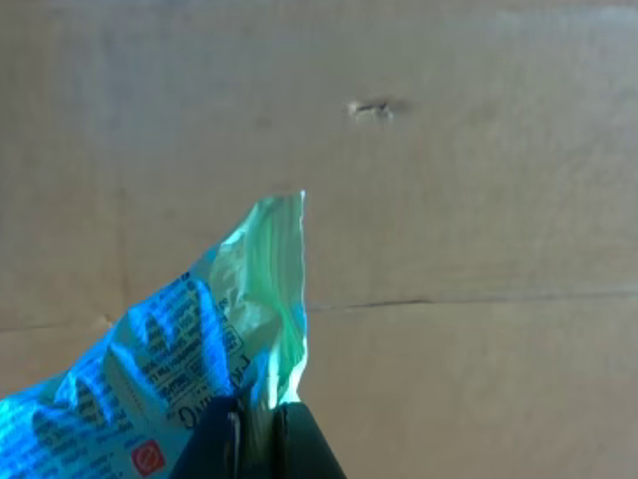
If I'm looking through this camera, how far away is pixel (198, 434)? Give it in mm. 78 millimeters
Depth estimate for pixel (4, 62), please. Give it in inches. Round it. 7 inches
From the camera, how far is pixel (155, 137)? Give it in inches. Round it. 7 inches
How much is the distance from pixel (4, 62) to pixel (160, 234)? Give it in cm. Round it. 8 centimeters
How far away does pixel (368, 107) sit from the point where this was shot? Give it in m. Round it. 0.19 meters
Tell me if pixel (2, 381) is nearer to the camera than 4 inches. no
